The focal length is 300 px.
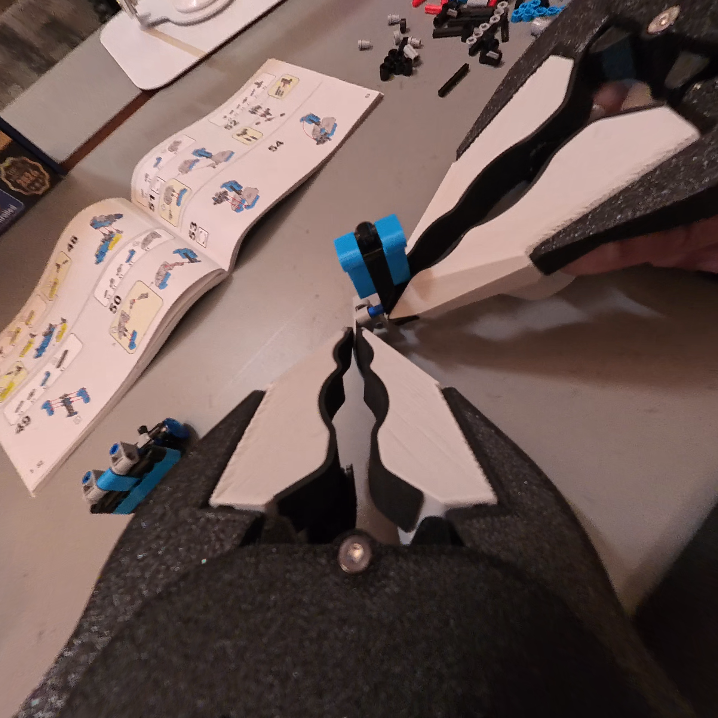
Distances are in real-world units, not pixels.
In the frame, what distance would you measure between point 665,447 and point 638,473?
0.056 feet

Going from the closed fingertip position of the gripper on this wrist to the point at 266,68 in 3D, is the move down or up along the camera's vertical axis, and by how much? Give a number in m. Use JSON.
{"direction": "up", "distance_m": 0.245}

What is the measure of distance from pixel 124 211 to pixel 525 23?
1.101 feet

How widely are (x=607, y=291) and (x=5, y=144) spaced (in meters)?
0.444

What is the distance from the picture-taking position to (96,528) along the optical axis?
0.175 meters

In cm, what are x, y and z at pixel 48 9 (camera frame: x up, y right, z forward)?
(236.5, -210.2, 203.7)

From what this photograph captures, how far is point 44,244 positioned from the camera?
10.21 inches

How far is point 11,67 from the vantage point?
6.156ft

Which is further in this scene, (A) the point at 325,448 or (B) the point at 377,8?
(B) the point at 377,8

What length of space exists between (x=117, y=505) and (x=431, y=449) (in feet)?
0.520

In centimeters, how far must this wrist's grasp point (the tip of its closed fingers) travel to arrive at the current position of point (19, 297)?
29.3

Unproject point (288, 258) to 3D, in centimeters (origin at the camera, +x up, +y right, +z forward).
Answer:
(6.9, -4.8, 20.6)

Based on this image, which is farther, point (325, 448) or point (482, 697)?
point (325, 448)

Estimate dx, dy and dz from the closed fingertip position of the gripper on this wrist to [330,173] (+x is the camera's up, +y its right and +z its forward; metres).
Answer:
(0.122, -0.021, 0.069)

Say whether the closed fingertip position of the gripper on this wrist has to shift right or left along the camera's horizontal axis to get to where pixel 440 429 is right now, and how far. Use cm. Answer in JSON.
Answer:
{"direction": "right", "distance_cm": 2.2}

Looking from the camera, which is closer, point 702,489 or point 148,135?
point 702,489

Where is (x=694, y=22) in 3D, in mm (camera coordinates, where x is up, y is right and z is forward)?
(79, 79, 71)

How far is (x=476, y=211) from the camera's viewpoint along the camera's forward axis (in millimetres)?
120

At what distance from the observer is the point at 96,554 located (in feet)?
0.561

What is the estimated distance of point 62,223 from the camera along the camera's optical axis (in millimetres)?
264

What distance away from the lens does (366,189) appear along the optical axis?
21.1 cm

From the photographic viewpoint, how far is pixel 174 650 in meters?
0.041

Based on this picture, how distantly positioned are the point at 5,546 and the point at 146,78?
1.341 ft

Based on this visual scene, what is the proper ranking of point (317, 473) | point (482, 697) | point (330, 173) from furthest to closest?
point (330, 173) > point (317, 473) > point (482, 697)

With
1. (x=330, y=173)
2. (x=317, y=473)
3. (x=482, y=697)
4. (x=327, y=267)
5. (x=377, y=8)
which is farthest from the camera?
(x=377, y=8)

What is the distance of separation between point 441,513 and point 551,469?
0.355ft

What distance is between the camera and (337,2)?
280 mm
